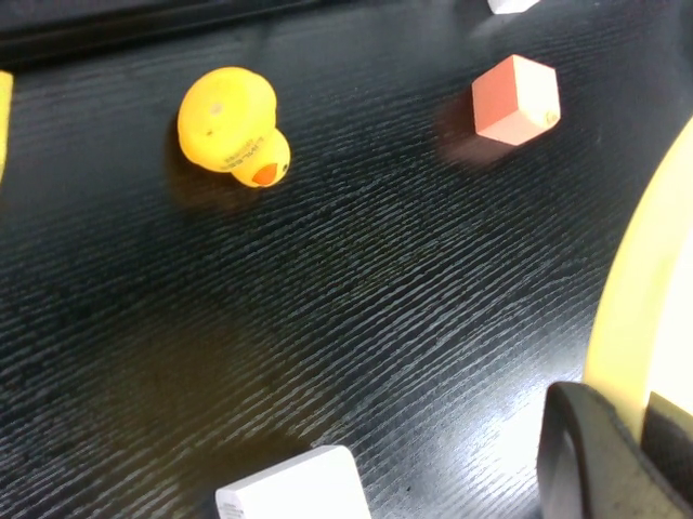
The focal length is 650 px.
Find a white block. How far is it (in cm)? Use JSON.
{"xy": [316, 486], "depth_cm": 27.9}
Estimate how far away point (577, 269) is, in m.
0.458
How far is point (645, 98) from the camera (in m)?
0.574
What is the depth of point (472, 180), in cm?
43.0
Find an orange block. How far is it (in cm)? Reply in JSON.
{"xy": [515, 94], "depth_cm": 41.8}
